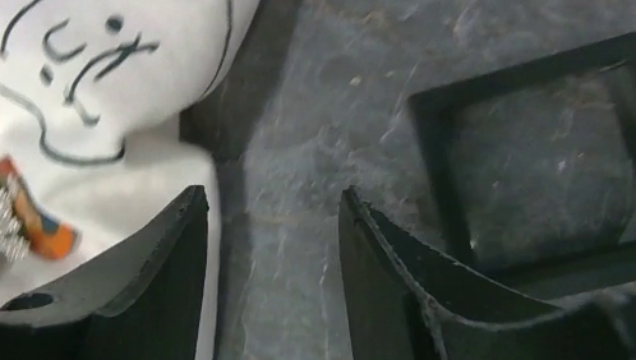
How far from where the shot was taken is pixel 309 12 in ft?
0.637

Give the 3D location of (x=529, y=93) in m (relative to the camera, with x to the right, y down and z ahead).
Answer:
(0.069, -0.029, 0.184)

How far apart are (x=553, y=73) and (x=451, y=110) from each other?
0.035 meters

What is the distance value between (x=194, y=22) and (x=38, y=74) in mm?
50

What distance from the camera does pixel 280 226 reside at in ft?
0.662

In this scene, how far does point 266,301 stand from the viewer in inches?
8.07

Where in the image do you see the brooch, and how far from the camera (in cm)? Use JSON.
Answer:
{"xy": [1, 221], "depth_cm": 20.3}

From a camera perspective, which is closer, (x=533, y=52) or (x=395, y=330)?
(x=395, y=330)

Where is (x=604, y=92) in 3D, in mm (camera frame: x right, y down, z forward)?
(91, -28, 180)

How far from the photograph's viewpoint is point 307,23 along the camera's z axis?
0.195m

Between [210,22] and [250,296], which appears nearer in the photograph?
[210,22]

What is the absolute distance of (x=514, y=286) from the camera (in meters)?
0.176

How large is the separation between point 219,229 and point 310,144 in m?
0.046

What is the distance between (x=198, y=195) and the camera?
13.4 cm

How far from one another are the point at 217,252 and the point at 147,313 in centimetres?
12.4

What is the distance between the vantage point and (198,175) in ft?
0.620

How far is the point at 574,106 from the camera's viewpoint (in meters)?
0.182

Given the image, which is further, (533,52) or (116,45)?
(533,52)
